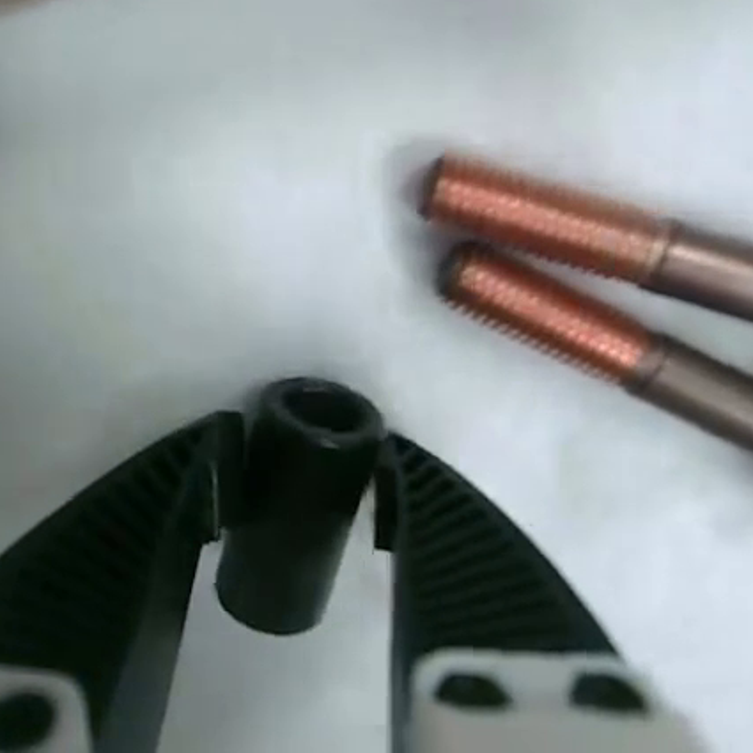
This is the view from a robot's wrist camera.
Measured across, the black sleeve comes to 18 mm.
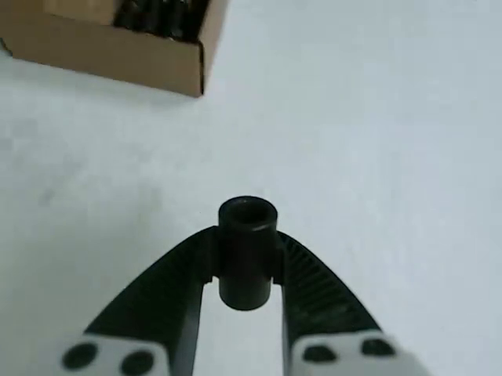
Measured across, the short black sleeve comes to 23 mm.
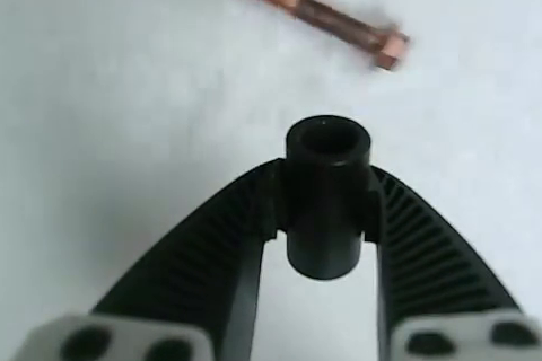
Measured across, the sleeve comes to 23 mm.
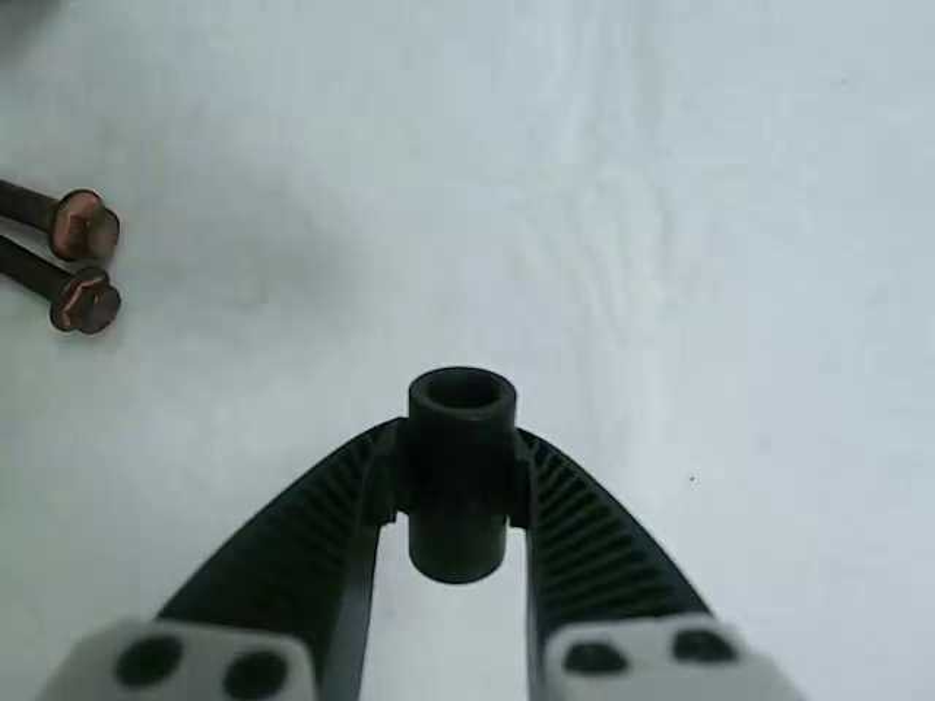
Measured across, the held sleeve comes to 20 mm.
